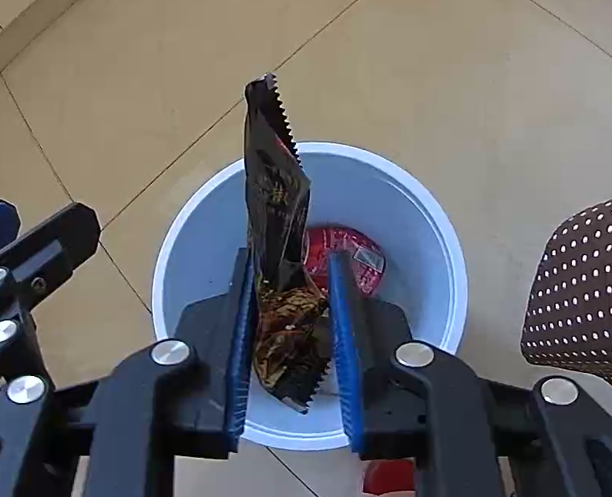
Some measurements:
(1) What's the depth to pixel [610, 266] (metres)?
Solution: I'd estimate 0.22 m.
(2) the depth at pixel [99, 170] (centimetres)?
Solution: Maybe 71 cm.
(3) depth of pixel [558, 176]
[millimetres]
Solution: The depth is 611 mm.
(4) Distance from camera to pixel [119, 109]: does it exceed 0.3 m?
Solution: yes
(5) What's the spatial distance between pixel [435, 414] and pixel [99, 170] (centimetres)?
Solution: 75 cm or so.
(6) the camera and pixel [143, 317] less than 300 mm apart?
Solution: no
